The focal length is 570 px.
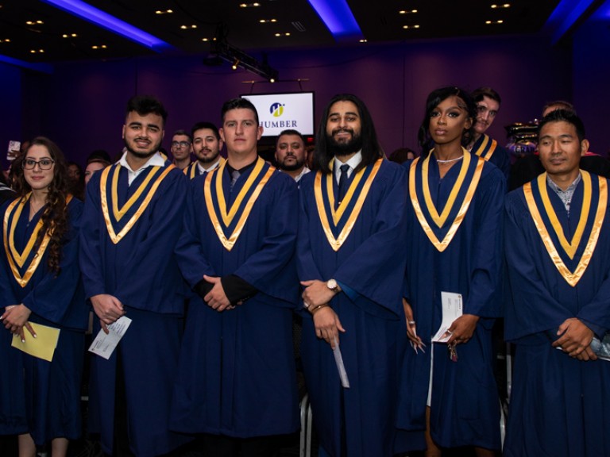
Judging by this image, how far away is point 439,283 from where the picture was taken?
2.96 m

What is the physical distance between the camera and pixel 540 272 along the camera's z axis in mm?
2832

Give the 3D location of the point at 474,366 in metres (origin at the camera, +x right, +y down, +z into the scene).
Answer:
(0.86, 0.70, 2.89)

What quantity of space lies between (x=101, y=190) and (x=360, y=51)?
1014 centimetres

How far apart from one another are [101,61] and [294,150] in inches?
410

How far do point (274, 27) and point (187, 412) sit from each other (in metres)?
9.01

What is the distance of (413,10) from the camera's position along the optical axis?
376 inches

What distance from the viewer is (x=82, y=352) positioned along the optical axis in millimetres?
3447

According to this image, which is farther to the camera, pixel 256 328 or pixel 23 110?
pixel 23 110

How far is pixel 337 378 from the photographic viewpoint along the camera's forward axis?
2.90 m

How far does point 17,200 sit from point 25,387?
112 cm

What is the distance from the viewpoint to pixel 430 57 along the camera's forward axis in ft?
39.5

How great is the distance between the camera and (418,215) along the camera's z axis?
3.03 m

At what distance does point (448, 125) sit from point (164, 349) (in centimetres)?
200

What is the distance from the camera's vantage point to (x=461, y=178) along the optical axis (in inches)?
119

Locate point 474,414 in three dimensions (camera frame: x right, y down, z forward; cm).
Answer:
(85, 94, 287)

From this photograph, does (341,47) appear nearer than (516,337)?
No

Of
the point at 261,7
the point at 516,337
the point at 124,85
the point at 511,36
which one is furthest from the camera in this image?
the point at 124,85

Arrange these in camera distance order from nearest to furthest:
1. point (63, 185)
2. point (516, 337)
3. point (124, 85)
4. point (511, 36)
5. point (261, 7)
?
point (516, 337) → point (63, 185) → point (261, 7) → point (511, 36) → point (124, 85)

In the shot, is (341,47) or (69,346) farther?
(341,47)

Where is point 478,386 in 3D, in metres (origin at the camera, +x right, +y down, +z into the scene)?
(0.88, 0.80, 2.87)

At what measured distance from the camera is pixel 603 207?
2.81m

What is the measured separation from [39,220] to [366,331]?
2003mm
